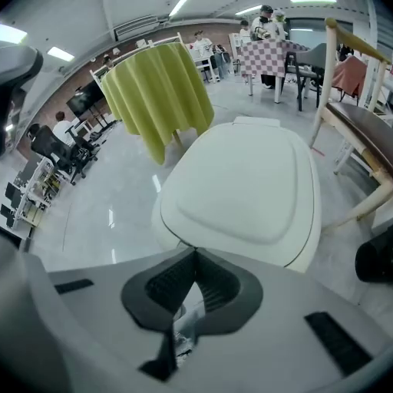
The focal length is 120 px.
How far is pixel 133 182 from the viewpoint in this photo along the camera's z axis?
892mm

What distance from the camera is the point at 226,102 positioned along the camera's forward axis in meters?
1.273

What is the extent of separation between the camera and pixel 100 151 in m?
1.866

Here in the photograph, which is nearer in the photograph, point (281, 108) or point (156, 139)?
point (156, 139)

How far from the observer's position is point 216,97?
1.509 m

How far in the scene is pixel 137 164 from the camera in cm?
101.7

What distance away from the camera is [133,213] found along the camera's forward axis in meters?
0.719

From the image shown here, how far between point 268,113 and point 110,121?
16.891 feet

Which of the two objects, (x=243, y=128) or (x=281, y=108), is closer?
(x=243, y=128)

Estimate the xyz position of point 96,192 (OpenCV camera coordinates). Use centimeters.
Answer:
(-110.0, -3.9, 104.3)

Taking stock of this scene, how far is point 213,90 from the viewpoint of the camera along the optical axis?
187.2 cm

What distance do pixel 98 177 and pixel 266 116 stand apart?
2.021 meters

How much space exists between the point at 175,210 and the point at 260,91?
2.285 m

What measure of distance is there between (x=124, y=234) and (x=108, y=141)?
248.2 cm

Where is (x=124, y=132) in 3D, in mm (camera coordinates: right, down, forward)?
(-1431, -1265, 1905)

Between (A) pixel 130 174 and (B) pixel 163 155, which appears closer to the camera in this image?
(B) pixel 163 155

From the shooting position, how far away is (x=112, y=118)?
10.967 ft

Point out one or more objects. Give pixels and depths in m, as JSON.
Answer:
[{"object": "yellow-green cloth", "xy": [157, 96], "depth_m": 0.479}]
